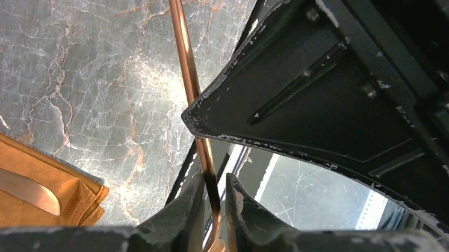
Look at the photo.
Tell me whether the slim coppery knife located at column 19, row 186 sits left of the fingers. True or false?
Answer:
true
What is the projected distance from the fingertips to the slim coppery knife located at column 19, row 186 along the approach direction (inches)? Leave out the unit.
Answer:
0.5
